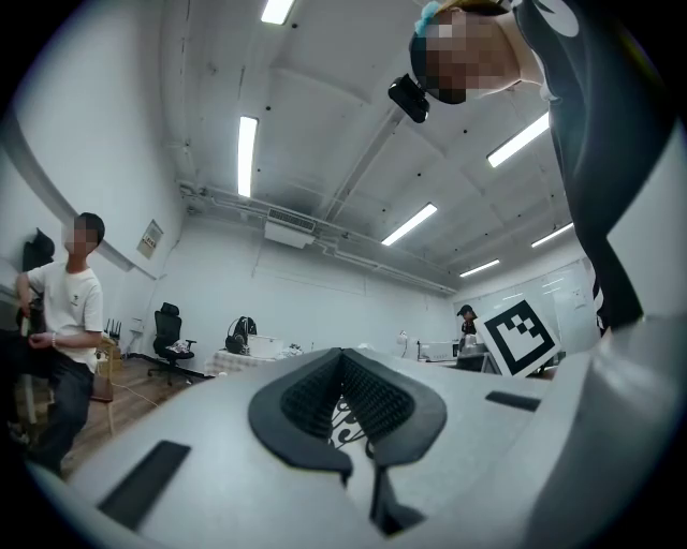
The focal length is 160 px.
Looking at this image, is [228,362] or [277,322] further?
[277,322]

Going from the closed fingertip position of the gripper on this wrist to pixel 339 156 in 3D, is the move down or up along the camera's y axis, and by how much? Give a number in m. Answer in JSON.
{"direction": "up", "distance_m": 1.846}

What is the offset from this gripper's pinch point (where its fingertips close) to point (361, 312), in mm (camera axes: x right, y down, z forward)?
(455, 976, 3725)

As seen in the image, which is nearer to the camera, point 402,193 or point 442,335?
point 402,193

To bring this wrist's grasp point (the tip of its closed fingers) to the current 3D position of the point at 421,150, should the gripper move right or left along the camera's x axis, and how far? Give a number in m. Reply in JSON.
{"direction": "right", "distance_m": 1.254}

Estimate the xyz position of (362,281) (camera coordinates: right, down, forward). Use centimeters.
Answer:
(52.3, 28.9, 416.0)

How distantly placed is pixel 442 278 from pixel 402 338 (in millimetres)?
5024

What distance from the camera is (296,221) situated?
114.06 inches

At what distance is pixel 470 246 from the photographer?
4252 millimetres

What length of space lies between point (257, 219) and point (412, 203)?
348.7 cm

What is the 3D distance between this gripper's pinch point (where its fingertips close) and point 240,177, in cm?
256.3

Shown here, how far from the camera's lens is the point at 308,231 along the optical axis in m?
3.044

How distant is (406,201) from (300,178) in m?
2.159

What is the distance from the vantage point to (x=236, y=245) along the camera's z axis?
3.064 metres

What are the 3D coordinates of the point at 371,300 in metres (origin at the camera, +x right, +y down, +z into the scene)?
(0.770, 0.788, 4.088)

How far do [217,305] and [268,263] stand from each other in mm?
1331

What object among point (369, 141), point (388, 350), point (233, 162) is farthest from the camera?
point (388, 350)

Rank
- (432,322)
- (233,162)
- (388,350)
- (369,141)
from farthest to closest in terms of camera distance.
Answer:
(432,322) → (388,350) → (233,162) → (369,141)

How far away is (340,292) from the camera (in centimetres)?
379.2

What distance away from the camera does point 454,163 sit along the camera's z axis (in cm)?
215.6

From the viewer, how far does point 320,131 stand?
184.6 centimetres

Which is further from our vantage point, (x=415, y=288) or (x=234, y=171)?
(x=415, y=288)

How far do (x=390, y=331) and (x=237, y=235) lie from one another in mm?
4363

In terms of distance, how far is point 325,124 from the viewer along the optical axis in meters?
1.767

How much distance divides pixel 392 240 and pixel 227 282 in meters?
3.348

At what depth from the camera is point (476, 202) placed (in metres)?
2.815

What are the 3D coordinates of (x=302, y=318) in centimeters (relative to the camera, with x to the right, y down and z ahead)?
(-82.7, 100.9, 320.7)
